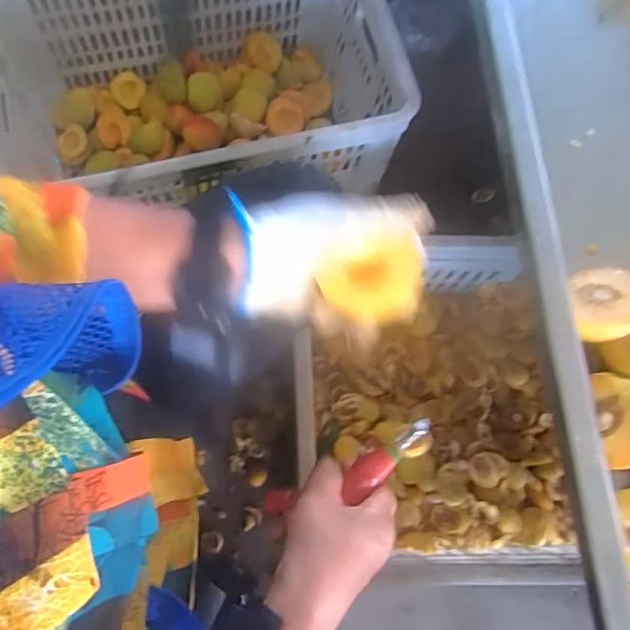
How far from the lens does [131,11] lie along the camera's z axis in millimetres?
767

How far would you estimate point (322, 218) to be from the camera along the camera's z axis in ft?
1.124

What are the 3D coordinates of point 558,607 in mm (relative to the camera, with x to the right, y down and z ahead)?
(326, 398, 756)

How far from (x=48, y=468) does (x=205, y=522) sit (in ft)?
1.891

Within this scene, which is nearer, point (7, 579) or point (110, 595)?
point (7, 579)

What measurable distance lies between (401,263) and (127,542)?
0.763 feet

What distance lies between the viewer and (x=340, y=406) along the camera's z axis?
593mm

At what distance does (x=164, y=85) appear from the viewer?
0.822 metres

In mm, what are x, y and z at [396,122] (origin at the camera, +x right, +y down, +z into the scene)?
(94, -231, 657)

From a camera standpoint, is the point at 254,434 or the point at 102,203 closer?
the point at 102,203

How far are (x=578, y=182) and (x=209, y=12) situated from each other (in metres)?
0.613

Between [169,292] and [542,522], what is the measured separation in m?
0.503

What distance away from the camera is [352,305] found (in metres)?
0.364

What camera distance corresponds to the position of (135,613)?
284mm

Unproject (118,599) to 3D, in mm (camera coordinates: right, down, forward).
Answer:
(-101, 146, 260)

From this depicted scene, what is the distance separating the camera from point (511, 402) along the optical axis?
2.289 ft

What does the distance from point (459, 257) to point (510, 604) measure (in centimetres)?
50.1

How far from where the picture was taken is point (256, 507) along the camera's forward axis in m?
0.756

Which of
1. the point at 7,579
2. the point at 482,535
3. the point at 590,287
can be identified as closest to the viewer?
the point at 7,579

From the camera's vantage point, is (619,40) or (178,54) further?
(178,54)

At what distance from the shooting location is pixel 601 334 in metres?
0.412

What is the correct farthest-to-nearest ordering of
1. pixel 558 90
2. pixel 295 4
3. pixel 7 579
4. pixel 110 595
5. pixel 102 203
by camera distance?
pixel 295 4, pixel 558 90, pixel 102 203, pixel 110 595, pixel 7 579

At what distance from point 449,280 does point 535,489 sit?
0.260 m
